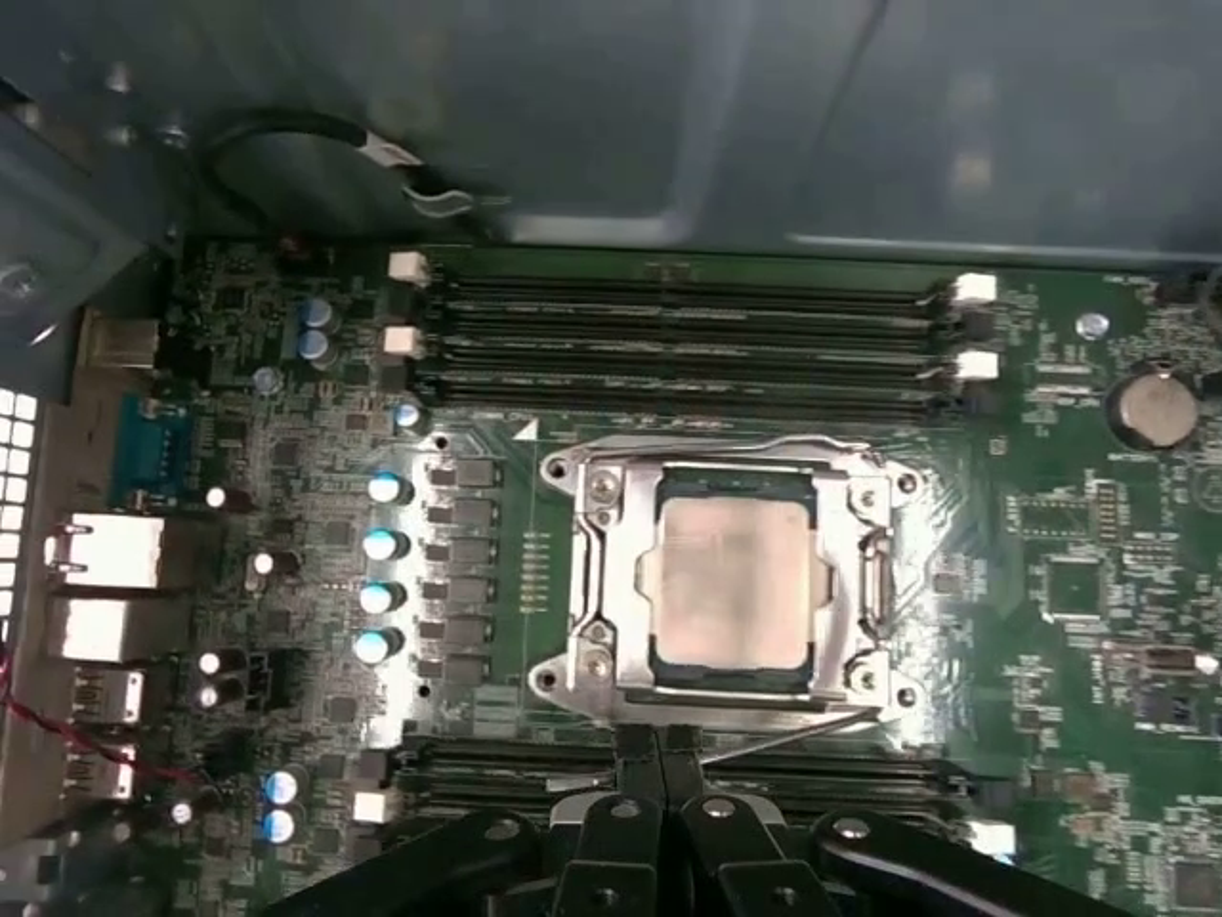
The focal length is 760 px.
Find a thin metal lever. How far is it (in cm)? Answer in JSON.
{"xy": [812, 734], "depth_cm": 19.4}
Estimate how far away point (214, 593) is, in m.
0.20
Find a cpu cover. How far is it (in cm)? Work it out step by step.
Pixel: (608, 572)
Opposite edges: (572, 579), (893, 587)
Apparent size = sqrt((893 - 572)**2 + (587 - 579)**2) = 321 px
Actual size ~ 8.3 cm
Depth = focal length * actual size / apparent size = 760 * 8.3 / 321 = 19.7 cm
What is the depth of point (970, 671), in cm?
19.8
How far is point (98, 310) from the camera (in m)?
0.19
